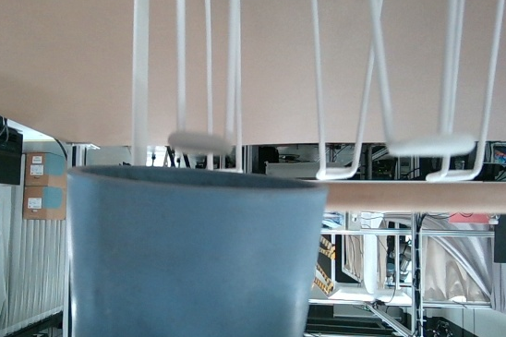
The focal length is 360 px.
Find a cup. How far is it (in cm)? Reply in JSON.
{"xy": [192, 291], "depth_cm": 8.7}
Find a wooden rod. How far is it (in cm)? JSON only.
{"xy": [418, 196], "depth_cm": 15.3}
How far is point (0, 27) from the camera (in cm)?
34.6
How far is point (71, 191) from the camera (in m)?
0.10
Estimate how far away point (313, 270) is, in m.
0.10
